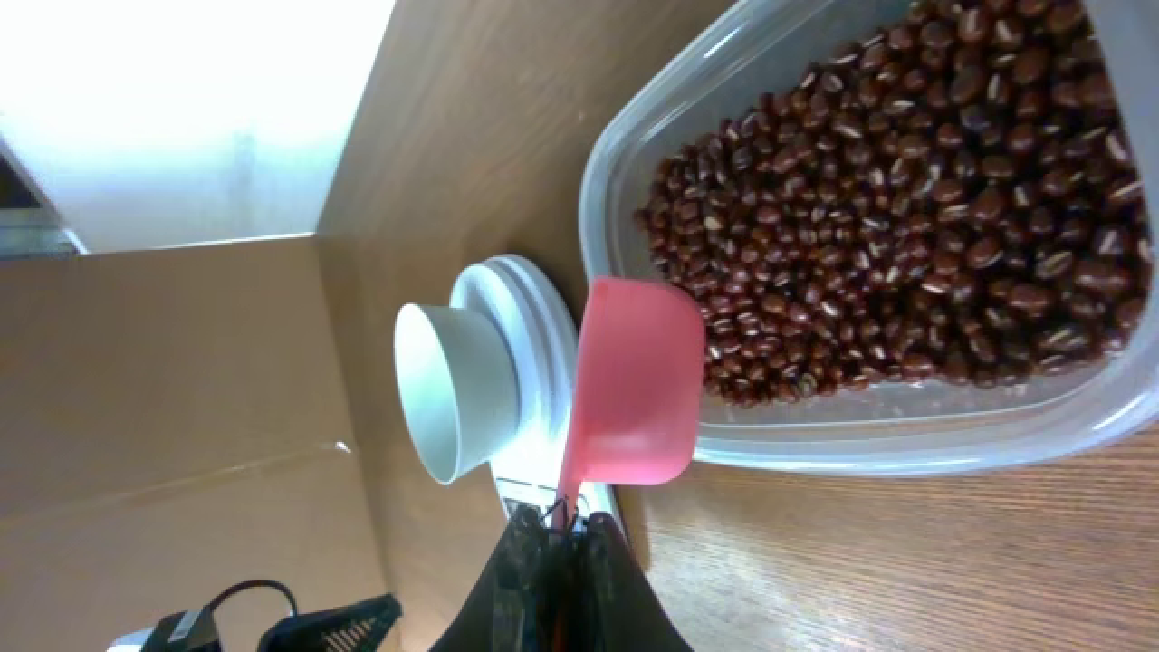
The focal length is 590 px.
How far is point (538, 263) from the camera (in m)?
0.40
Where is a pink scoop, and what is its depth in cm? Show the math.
Pixel: (641, 334)
Opposite edges: (624, 483), (652, 283)
Span in pixels = √((652 − 624)² + (483 − 283)²) = 202 px
Actual span ≈ 3.8 cm
Distance = focal length × actual span ÷ span in pixels = 590 × 3.8 ÷ 202 = 11.1 cm
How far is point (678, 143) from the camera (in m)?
0.20
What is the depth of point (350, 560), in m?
1.06
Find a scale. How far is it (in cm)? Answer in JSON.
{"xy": [504, 288], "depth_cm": 36.8}
